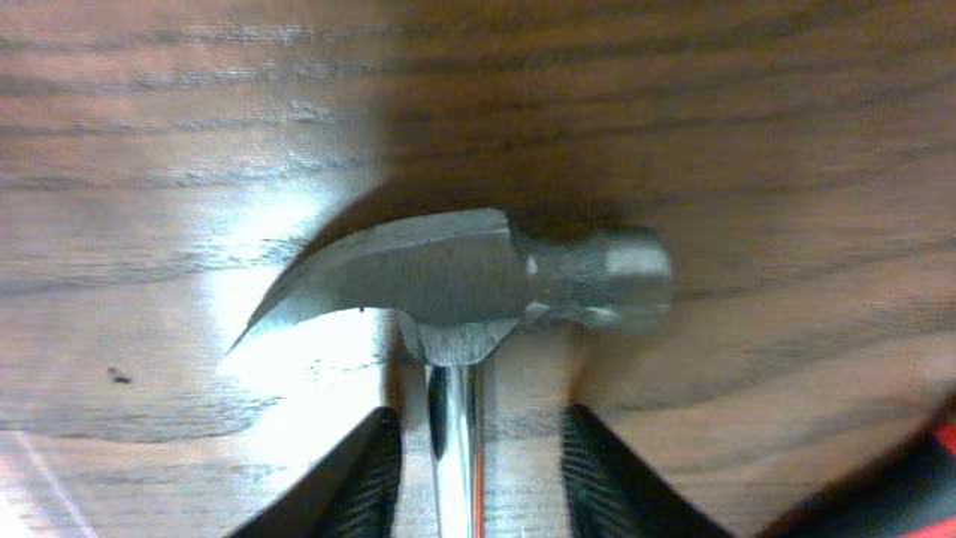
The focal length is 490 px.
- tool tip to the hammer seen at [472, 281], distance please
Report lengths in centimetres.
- 4.3 cm
